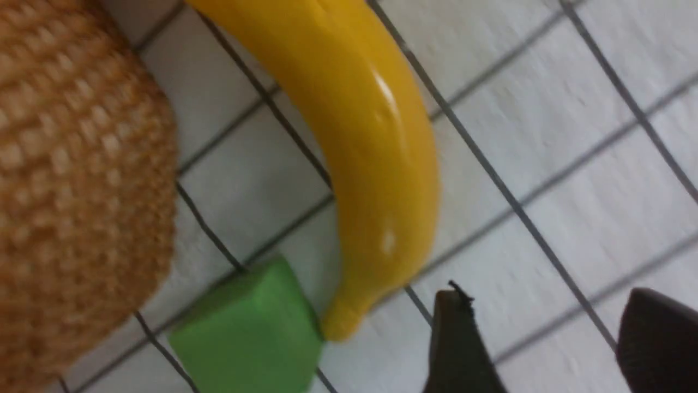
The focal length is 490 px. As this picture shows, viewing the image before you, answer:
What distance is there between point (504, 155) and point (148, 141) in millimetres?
117

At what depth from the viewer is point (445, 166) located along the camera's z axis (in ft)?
0.56

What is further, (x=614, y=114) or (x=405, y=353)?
(x=405, y=353)

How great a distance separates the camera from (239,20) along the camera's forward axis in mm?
139

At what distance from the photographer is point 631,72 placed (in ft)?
0.52

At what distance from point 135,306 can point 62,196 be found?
0.06m

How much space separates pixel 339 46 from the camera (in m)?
0.14

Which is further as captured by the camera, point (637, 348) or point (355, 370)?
point (355, 370)

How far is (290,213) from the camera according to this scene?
0.18 m

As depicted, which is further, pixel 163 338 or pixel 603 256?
pixel 163 338

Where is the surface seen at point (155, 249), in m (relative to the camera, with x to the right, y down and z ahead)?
(-0.066, 0.016, 0.167)

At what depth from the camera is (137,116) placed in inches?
6.00

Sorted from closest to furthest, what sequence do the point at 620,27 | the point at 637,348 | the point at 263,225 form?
the point at 637,348 < the point at 620,27 < the point at 263,225

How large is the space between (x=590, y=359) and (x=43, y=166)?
0.18 meters

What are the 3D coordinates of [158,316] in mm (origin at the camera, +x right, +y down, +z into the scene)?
(-77, 45, 195)

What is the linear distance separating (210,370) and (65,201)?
72 mm

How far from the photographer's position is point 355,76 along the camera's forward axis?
13.6 centimetres

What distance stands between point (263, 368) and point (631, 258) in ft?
0.42

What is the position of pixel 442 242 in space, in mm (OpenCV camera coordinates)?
(32, 14, 175)

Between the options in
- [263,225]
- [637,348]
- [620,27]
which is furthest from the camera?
[263,225]

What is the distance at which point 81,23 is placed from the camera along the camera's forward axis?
0.489 ft

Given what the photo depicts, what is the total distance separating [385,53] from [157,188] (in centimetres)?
8.4

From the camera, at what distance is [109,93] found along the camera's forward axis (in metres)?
0.14
